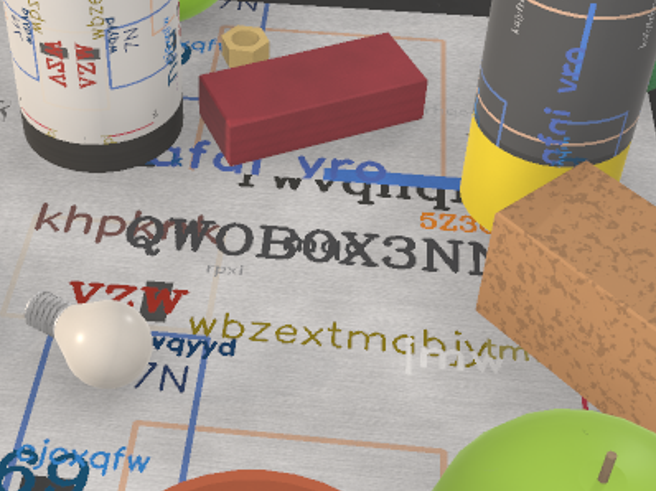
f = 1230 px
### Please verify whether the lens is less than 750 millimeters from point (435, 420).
Yes

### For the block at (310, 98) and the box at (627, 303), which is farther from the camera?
Probably the block.

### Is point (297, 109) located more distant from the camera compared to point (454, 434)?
Yes

